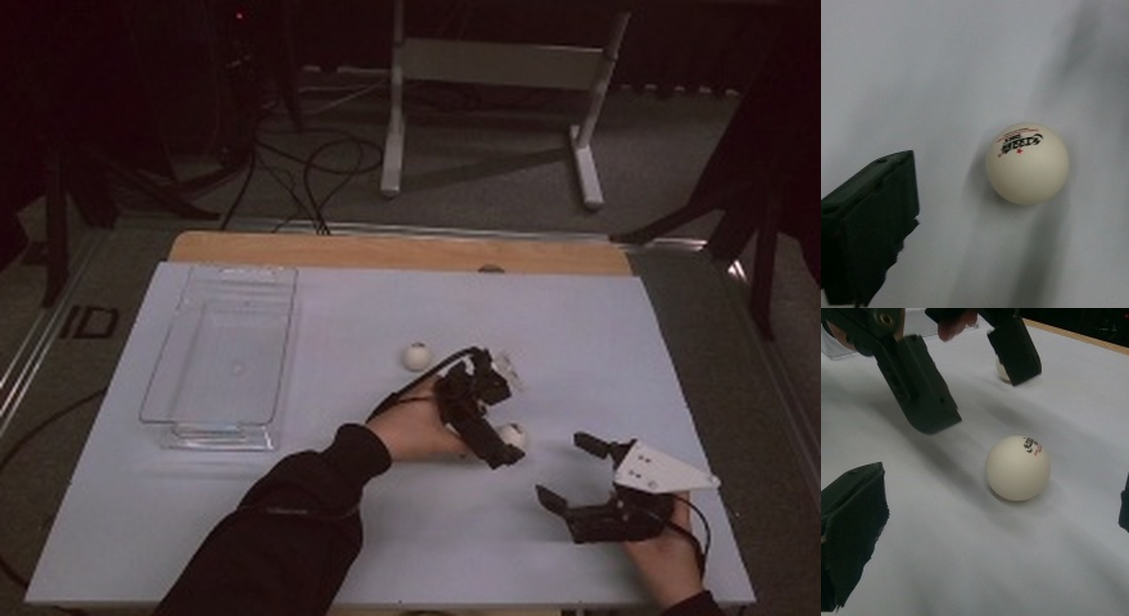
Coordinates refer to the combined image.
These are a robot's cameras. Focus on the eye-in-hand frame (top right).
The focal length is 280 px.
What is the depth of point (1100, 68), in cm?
18.5
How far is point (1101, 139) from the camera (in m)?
0.169
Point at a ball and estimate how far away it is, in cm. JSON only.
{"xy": [1025, 166], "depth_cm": 11.8}
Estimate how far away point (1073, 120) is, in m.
0.171
